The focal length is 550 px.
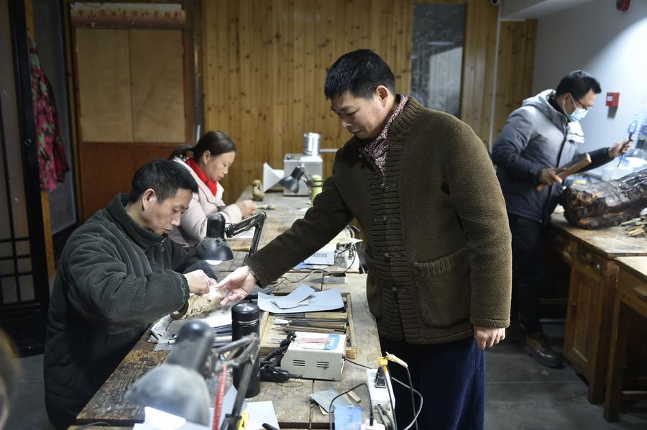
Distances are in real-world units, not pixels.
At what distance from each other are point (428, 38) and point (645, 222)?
3439 millimetres

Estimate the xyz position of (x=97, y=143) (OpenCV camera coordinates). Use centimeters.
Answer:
(-244, -77, 599)

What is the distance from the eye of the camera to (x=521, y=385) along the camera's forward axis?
327 centimetres

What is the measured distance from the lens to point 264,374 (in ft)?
5.05

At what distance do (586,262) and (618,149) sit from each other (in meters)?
0.82

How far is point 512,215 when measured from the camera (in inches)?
140

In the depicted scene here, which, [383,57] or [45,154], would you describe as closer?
[45,154]

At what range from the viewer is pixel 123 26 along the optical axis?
18.9 feet

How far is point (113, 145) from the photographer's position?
6.00 metres

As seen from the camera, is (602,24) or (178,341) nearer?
(178,341)

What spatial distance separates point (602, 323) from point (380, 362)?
2.01 metres

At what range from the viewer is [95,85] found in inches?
231

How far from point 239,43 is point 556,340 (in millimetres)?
4257

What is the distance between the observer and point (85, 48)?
5.77 m

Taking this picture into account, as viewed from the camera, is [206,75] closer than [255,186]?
No

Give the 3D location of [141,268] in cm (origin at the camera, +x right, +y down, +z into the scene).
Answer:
(-63, 19, 192)

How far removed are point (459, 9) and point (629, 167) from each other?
2882 mm

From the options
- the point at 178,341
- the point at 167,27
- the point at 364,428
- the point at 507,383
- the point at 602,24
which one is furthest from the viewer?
the point at 167,27

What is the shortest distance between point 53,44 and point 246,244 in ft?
12.8

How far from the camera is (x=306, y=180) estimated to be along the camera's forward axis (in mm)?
4055

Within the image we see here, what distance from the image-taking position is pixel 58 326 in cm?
179

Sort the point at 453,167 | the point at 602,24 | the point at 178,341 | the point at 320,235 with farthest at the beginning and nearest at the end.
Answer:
the point at 602,24 → the point at 320,235 → the point at 453,167 → the point at 178,341

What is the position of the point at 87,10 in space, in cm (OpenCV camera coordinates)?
(-243, -210, 570)
